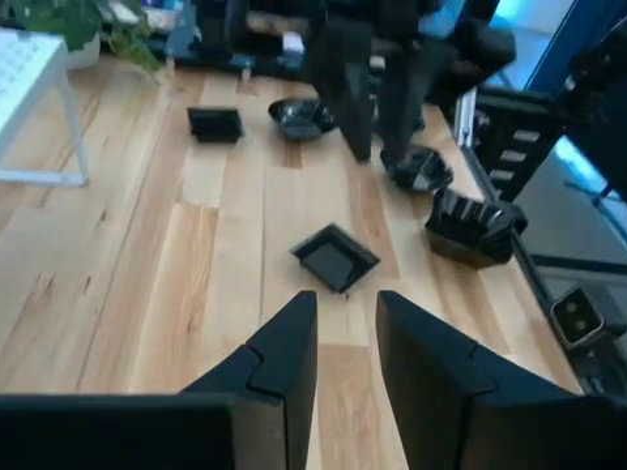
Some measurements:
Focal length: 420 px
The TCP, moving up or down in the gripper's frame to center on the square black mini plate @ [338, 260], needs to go 9.9 cm down.
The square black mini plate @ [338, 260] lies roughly 29.0 cm from the fingertips.
